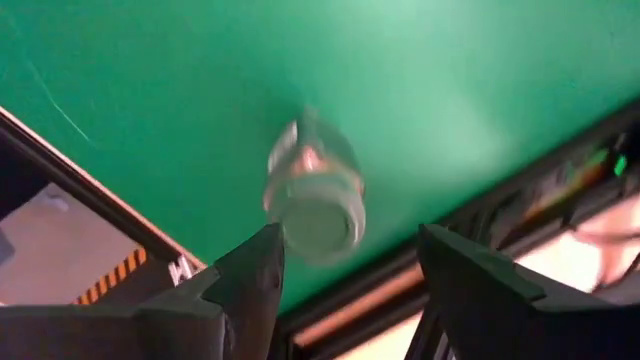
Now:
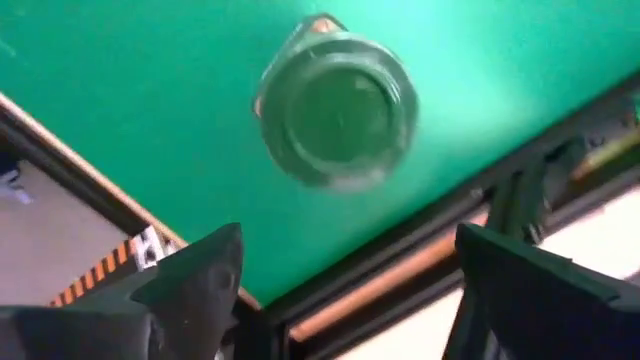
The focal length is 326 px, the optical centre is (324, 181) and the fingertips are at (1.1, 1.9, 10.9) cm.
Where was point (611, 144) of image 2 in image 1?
[547, 197]
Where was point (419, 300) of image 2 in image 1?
[399, 315]
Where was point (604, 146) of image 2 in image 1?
[542, 198]
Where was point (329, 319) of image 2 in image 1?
[325, 330]
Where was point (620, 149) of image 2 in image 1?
[553, 202]
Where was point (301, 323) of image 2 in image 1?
[303, 334]
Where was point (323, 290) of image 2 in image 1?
[321, 306]
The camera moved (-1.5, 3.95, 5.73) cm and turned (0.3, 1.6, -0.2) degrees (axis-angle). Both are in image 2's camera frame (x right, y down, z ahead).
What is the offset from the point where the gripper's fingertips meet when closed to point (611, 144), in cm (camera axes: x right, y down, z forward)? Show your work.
Same point in image 1: (547, 197)
Lens distortion: small
Without the rotation = (547, 197) rotated by (-0.3, -1.6, 0.2) degrees = (534, 199)
Parallax in x = 534 - 611 = -77 px
Pixels from centre = 534 - 324 = 210 px
Depth = (focal length * move right - pixels from centre * move ahead) / parallax = (326 * (-1.5) - 210 * 5.73) / (-77) = (-489 - 1203.3) / (-77) = -1692.3 / (-77) = 22.0 cm
Right of the camera: about 19.6 cm
Down from the camera: about -2.5 cm
Offset = (right, down, depth) - fingertips = (19.6, -2.5, 22.0) - (1.1, 1.9, 10.9) = (18.5, -4.4, 11.1) cm
Between the fingers? no
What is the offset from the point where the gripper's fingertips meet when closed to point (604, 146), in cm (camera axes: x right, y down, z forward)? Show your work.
Same point in image 1: (542, 198)
Lens distortion: small
Without the rotation = (542, 198) rotated by (-0.3, -1.6, 0.2) degrees = (529, 200)
Parallax in x = 529 - 604 = -75 px
Pixels from centre = 529 - 324 = 205 px
Depth = (focal length * move right - pixels from centre * move ahead) / parallax = (326 * (-1.5) - 205 * 5.73) / (-75) = (-489 - 1174.65) / (-75) = -1663.65 / (-75) = 22.2 cm
Right of the camera: about 19.3 cm
Down from the camera: about -2.4 cm
Offset = (right, down, depth) - fingertips = (19.3, -2.4, 22.2) - (1.1, 1.9, 10.9) = (18.2, -4.3, 11.3) cm
Between the fingers? no
